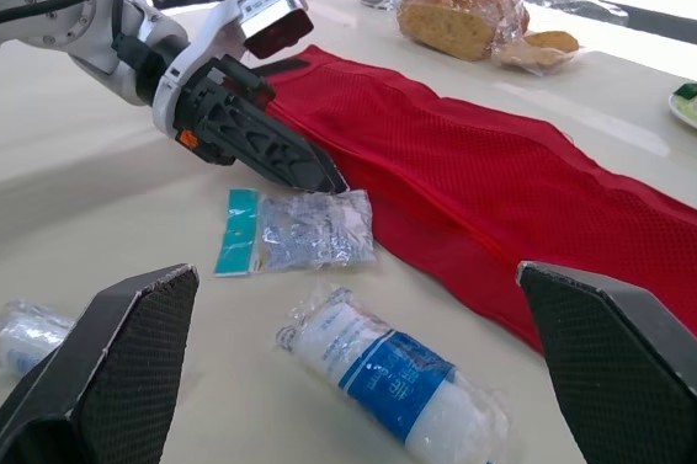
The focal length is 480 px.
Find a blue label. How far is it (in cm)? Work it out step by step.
Location: (398, 373)
Endpoints: (371, 412), (421, 343)
Apparent span = sqrt((421 - 371)^2 + (412 - 343)^2) = 85 px
True span: about 3.5 cm
Depth = focal length * true span / apparent span = 480 * 3.5 / 85 = 19.8 cm
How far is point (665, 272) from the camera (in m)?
0.255
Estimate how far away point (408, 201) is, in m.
0.306
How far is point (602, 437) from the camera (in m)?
0.073
